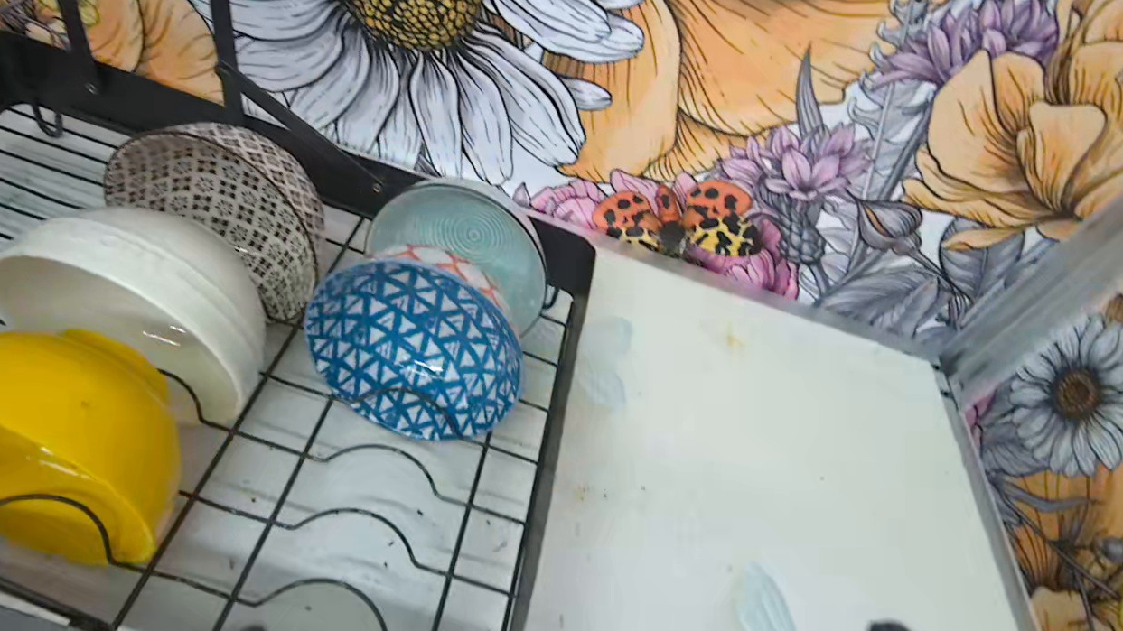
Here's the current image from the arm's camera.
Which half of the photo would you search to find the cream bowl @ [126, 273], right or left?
left
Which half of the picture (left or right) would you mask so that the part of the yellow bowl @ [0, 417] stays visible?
right
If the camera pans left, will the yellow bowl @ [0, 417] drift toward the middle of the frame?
yes
